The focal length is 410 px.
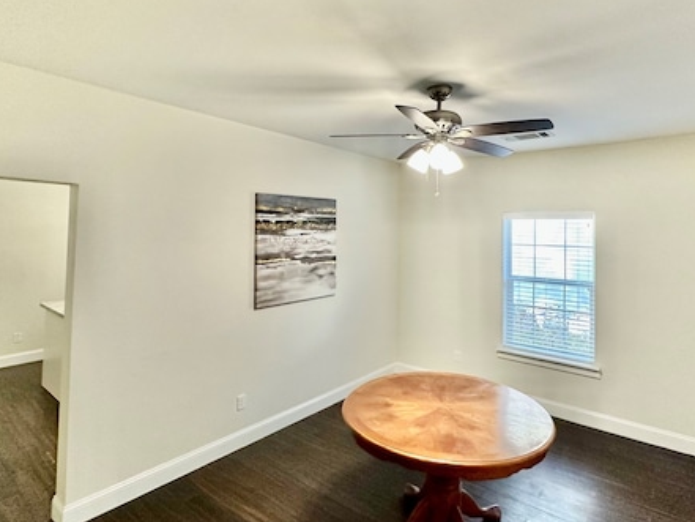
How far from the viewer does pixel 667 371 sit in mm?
3266

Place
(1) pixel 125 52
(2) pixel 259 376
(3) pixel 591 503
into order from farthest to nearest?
1. (2) pixel 259 376
2. (3) pixel 591 503
3. (1) pixel 125 52

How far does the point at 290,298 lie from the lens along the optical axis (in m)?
3.64

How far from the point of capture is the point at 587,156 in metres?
3.53

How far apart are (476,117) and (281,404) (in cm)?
285

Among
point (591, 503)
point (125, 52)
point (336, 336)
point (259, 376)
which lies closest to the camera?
point (125, 52)

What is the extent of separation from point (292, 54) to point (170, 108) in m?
1.29

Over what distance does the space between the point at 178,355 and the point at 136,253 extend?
775 mm

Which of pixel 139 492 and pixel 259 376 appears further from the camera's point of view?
pixel 259 376

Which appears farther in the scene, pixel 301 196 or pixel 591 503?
pixel 301 196

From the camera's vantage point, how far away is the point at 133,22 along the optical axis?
1.63m

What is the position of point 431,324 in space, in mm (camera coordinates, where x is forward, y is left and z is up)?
(4657, -964, -685)

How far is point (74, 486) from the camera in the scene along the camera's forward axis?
2.56 m

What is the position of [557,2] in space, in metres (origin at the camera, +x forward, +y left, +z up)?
(1.34, -0.76, 0.94)

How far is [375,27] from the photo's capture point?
5.14ft

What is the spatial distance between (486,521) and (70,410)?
2468 mm

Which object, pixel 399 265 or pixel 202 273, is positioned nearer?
pixel 202 273

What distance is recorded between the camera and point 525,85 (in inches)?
85.0

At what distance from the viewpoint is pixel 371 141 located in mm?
3688

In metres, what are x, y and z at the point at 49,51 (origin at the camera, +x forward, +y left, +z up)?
(1.93, 1.42, 1.01)

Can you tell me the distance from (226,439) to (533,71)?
128 inches

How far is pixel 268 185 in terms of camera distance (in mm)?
3387

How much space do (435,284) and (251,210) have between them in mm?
2299
